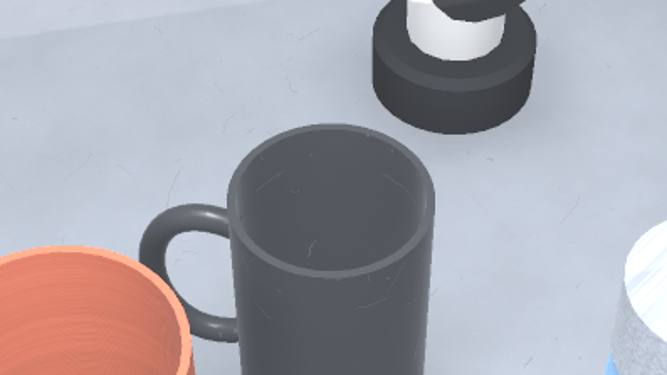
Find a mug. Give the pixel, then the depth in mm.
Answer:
[309, 325], 502 mm

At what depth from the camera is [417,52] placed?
2.180 ft

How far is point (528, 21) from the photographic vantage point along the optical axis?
0.680 metres

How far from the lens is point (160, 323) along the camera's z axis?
20.18 inches

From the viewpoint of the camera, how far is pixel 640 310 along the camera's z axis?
229 millimetres

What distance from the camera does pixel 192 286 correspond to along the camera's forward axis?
619 mm

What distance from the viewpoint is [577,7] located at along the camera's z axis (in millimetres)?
739
